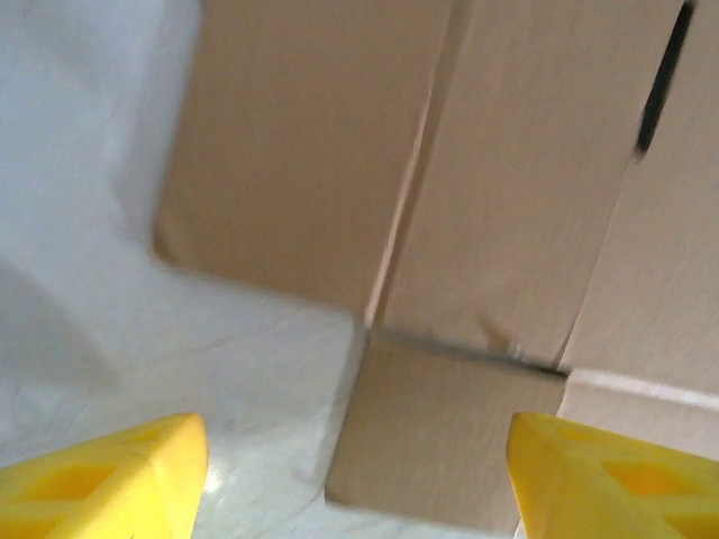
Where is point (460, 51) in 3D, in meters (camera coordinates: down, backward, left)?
(-0.051, -0.102, -0.025)

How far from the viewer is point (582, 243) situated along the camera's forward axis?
0.120m

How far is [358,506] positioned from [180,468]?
0.053 metres

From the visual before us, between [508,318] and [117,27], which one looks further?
[508,318]

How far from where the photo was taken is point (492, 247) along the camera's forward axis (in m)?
0.112

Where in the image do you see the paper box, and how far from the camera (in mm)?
(449, 439), 118 mm

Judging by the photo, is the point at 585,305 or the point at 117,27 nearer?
the point at 117,27

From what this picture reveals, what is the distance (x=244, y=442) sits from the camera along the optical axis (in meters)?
0.103

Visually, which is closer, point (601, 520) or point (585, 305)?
point (601, 520)

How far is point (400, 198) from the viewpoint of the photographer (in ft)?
0.340

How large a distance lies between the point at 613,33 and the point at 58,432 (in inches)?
6.35

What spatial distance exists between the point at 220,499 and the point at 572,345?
101mm

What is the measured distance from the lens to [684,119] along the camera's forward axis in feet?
0.402

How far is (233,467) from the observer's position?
0.337 ft

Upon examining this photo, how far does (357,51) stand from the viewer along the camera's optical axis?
0.314ft

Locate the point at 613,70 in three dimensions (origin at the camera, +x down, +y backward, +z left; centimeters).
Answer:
(-5.2, -11.4, -6.8)

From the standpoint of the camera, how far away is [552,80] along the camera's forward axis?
0.359ft
